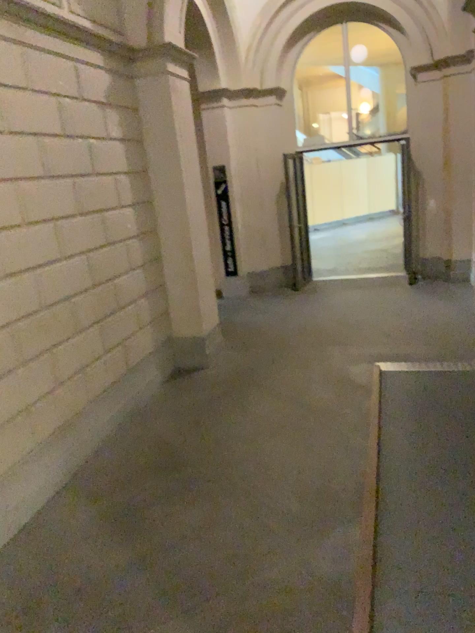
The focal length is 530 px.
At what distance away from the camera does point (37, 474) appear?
3.40m

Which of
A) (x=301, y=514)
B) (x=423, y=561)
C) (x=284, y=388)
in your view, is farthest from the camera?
(x=284, y=388)

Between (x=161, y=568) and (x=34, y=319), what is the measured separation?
1.73 metres

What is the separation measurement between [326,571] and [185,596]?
2.26 ft

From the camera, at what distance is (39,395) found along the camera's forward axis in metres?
3.47

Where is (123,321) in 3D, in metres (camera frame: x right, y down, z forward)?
(-1.00, 0.11, 4.72)

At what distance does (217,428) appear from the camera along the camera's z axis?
13.6ft

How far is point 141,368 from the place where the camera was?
500 cm

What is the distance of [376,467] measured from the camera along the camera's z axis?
9.68 ft

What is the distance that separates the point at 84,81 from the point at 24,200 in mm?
1351

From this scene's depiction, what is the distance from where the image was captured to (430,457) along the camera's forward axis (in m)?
3.06

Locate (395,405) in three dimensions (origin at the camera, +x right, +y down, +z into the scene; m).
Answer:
(1.18, 0.71, 3.91)

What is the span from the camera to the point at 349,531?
2795mm

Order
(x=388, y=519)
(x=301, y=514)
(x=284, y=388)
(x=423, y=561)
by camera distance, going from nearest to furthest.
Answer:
(x=423, y=561) < (x=388, y=519) < (x=301, y=514) < (x=284, y=388)

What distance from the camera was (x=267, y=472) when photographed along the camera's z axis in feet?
11.4

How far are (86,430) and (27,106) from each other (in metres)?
2.33

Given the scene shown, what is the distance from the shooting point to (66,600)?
2.59m

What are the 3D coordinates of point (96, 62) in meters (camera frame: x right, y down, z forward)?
(-1.15, -2.04, 4.37)

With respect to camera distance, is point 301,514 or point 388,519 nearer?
point 388,519

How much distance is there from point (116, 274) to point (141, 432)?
1.37m

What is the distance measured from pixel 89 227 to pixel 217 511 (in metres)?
2.35

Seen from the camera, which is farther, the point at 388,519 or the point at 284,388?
the point at 284,388

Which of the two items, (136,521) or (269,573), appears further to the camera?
(136,521)
